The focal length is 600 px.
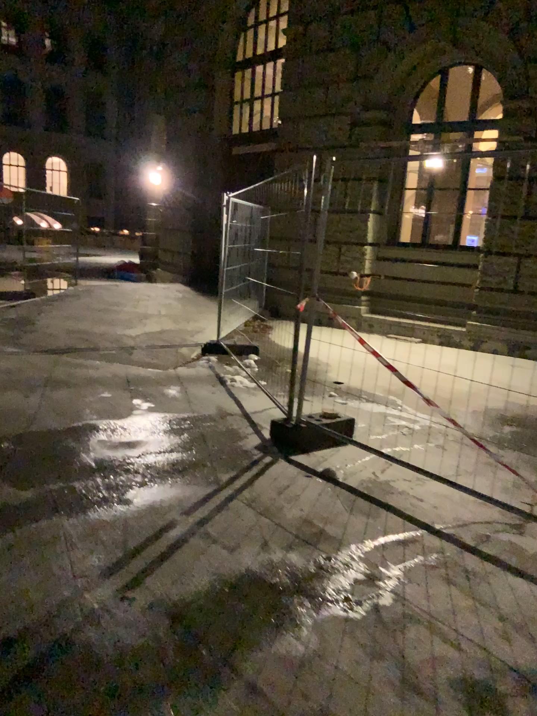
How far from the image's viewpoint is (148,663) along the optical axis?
6.38 feet

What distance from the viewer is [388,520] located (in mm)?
3139

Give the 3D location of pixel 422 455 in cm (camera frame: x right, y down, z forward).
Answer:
(108, 74, 414)

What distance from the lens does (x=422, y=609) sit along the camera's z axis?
2.35 metres

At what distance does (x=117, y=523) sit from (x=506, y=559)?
1.85 m

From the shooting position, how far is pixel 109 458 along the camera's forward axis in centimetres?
363

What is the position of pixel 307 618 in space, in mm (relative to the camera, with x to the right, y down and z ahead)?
(152, 1010, 2244)

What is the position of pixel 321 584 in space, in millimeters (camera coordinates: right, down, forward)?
(225, 975, 2475)

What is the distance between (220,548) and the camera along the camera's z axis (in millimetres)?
2697

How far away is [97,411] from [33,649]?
2.68 m

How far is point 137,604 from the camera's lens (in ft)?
7.32

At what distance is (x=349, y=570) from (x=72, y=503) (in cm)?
141

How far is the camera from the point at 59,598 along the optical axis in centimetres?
222

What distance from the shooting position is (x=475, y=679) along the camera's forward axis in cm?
199

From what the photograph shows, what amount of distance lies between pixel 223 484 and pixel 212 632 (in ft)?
4.35

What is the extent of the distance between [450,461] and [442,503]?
2.49 feet

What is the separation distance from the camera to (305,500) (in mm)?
3299
